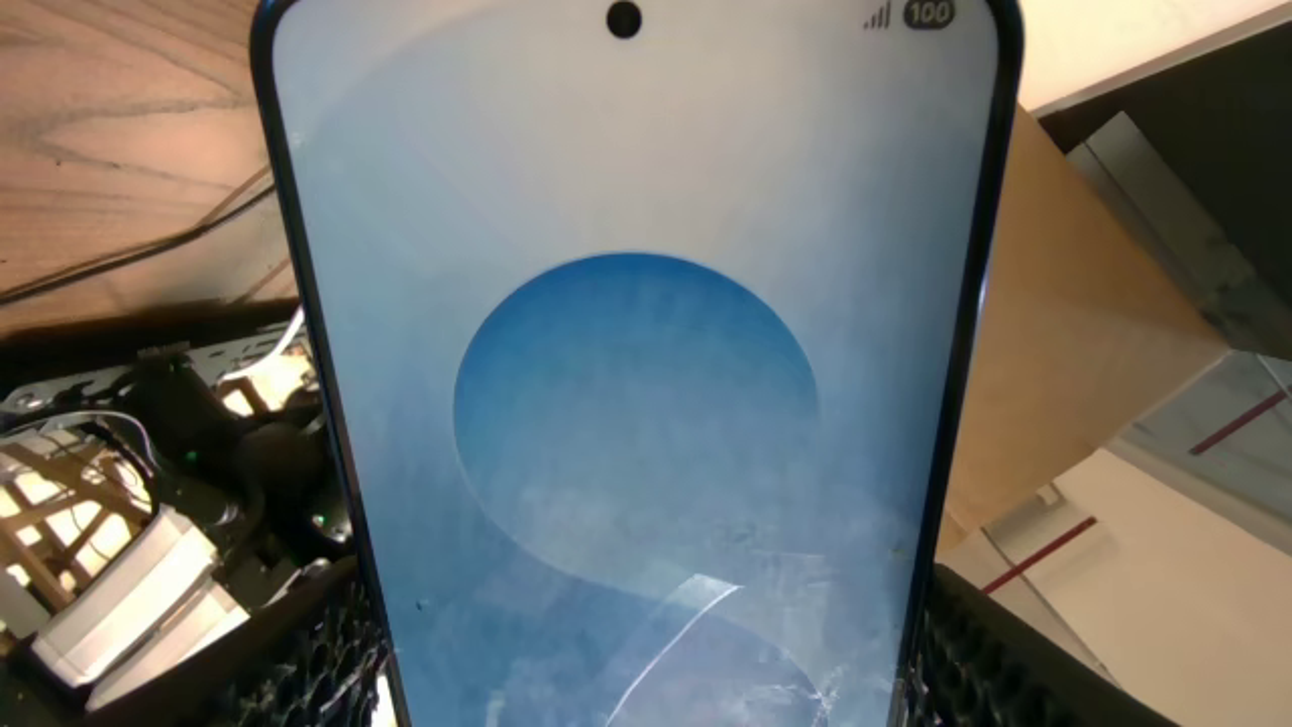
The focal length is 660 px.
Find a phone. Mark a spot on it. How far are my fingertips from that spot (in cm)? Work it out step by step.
Where the fingertips would meet: pixel (644, 596), depth ≈ 9.5 cm
Phone: pixel (638, 200), depth ≈ 7.0 cm
Forward = object depth − fingertip depth = 7.0 − 9.5 = -2.5 cm
Right of the fingertips ≈ 0.0 cm
Down from the fingertips ≈ -5.1 cm
Total distance = √(forward² + right² + down²) = √((-2.5)² + 0.0² + (-5.1)²) = 5.7 cm
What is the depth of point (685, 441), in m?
0.08
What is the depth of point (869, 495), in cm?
8.2
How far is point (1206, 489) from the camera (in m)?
2.38
